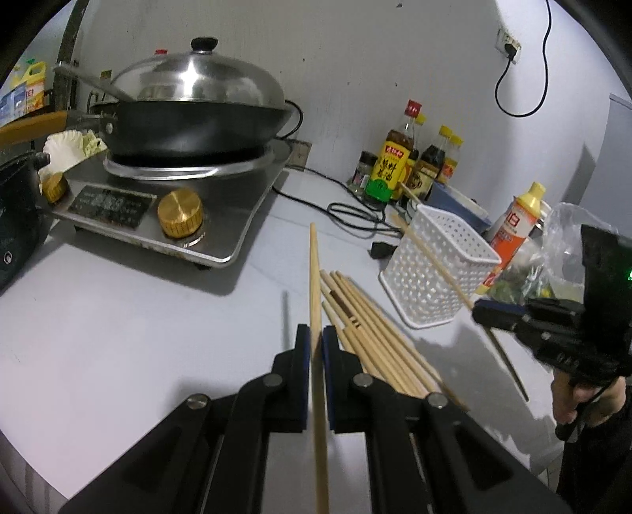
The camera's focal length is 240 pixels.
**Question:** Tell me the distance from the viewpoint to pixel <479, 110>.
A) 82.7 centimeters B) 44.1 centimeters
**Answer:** B

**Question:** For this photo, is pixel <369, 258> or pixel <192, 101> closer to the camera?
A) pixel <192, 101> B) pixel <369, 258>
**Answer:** A

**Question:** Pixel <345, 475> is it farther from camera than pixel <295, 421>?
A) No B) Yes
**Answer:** B

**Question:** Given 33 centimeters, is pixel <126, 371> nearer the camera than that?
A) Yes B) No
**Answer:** A

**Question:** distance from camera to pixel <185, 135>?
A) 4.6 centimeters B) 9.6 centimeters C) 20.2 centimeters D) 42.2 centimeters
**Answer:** C

